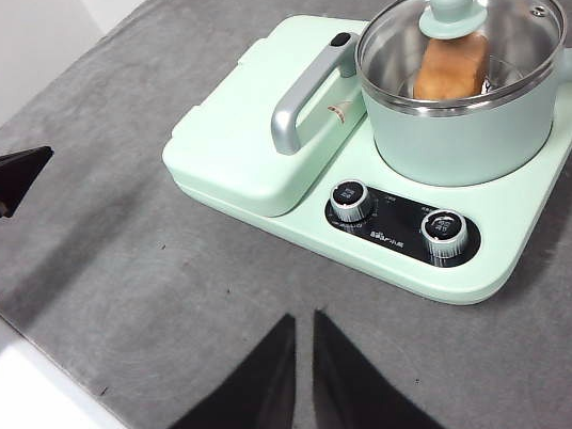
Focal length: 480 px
How far does the point at pixel [464, 120] lie from the point of view of this shot in cm? 34.0 cm from the camera.
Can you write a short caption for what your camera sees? A mint-green countertop cooker with a lidded pot sits on a grey surface.
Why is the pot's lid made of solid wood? It isn't; the lid is clear with a pale green knob.
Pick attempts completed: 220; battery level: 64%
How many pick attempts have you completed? 220 pick attempts
What's the z-distance of the spot at pixel [6, 361] from the camera in cm? Roughly 51.3 cm from the viewpoint.
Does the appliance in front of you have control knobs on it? Yes, it has two.
